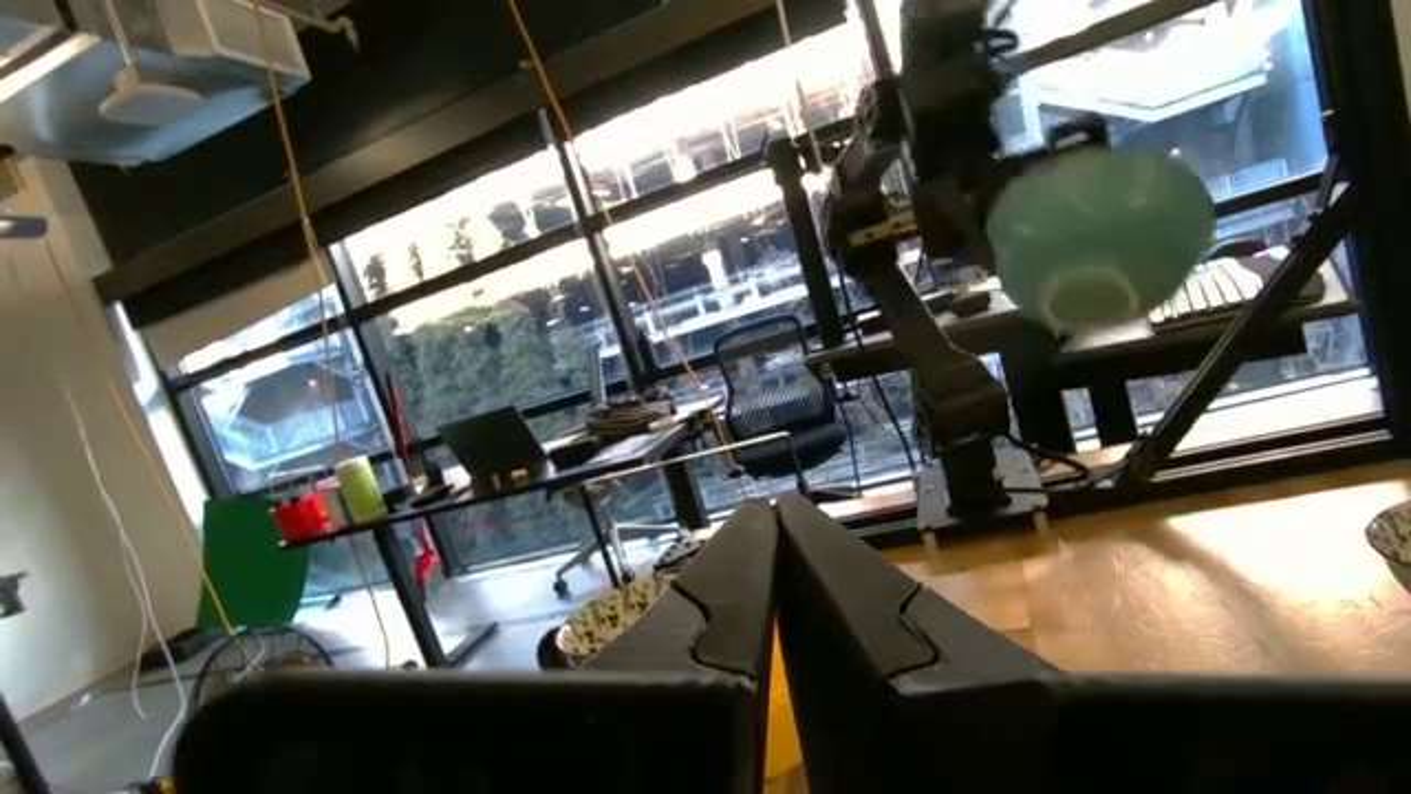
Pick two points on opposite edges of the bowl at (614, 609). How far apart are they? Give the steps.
Real size ≈ 9.1 cm
Edges: (561, 651), (658, 575)
Size in pixels = √((658 - 561)² + (651 - 575)²) = 123 px
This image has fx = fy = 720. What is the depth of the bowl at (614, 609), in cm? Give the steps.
Depth = focal length × real size / size in pixels = 720 × 9.1 / 123 = 53.3 cm
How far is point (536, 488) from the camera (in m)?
2.079
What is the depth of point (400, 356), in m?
3.725
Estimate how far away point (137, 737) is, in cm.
305.4
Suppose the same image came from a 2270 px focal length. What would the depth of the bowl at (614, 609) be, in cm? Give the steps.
Depth = focal length × real size / size in pixels = 2270 × 9.1 / 123 = 167.9 cm
